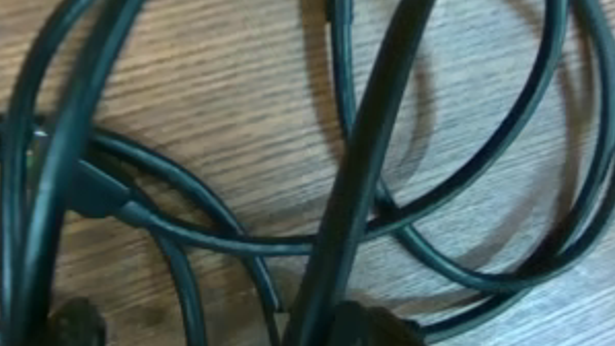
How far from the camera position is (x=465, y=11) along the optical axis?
8.18 inches

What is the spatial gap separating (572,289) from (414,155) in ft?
0.285

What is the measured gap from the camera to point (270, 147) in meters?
0.186

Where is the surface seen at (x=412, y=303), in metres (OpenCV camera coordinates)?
(0.032, 0.040, 0.220)

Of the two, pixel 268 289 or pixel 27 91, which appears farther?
pixel 268 289

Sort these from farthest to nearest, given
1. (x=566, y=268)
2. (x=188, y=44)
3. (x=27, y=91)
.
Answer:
(x=566, y=268) → (x=188, y=44) → (x=27, y=91)

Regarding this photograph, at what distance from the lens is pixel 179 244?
17.3cm

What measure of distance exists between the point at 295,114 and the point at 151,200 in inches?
1.87

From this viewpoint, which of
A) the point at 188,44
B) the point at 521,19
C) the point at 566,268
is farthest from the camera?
the point at 566,268

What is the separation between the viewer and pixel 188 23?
16.8 cm

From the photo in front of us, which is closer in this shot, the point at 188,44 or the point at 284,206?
the point at 188,44

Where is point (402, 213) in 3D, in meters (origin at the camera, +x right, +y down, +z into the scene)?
(0.027, 0.011, 0.205)

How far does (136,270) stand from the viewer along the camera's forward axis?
6.89 inches

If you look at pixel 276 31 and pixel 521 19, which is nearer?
pixel 276 31

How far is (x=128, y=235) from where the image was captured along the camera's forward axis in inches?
6.78

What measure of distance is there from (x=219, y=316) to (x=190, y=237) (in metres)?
0.029

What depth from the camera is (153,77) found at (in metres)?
0.167

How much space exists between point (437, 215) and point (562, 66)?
68 mm

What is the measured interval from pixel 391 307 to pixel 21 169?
4.83 inches

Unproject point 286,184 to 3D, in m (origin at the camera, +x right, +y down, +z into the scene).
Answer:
(-0.006, 0.003, 0.191)

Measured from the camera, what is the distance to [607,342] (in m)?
0.265

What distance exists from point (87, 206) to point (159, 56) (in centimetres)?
4.2

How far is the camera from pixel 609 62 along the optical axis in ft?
0.768
